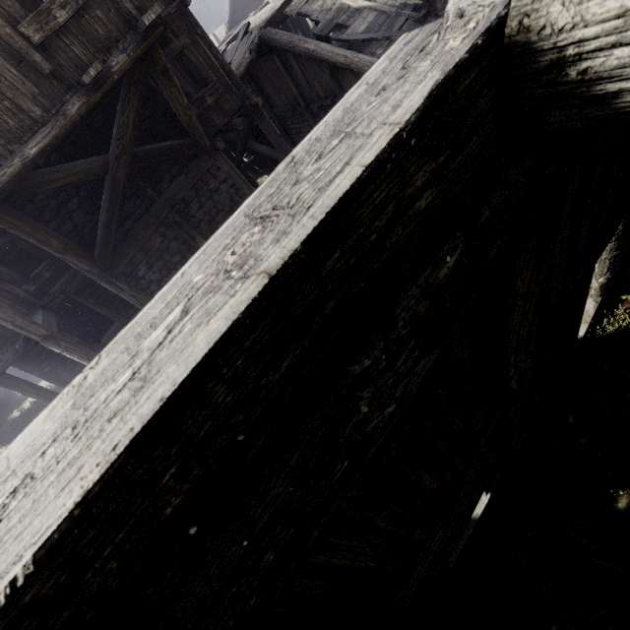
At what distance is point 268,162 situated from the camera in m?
16.5

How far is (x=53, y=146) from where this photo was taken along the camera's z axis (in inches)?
235

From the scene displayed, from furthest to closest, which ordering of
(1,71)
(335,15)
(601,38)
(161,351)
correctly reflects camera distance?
(335,15), (1,71), (601,38), (161,351)

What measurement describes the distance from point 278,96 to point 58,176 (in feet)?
39.0

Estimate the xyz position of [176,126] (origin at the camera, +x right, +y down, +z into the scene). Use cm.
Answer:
(-393, -536, 896)

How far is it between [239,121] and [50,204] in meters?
5.84

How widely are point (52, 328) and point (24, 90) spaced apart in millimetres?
6106

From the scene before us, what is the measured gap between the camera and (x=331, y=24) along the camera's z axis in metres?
12.0

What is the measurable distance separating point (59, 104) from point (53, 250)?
10.1 ft

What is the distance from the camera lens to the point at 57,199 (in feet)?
25.9

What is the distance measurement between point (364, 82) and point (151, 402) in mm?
1077

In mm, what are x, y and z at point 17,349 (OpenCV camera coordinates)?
(-9660, 1134, 10219)

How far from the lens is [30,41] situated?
17.9ft

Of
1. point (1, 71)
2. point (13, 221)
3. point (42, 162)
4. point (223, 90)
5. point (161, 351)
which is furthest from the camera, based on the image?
point (223, 90)

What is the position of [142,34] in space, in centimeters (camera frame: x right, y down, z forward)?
(-341, -552, 621)

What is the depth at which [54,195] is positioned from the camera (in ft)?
25.7

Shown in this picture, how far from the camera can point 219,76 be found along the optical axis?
9.45 m

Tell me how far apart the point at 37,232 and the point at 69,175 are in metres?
1.40

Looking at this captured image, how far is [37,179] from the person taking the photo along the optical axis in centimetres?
637

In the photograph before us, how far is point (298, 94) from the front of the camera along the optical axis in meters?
14.0

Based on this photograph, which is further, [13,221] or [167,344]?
[13,221]

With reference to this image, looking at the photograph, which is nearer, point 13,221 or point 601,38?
point 601,38

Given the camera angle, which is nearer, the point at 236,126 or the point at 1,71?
the point at 1,71
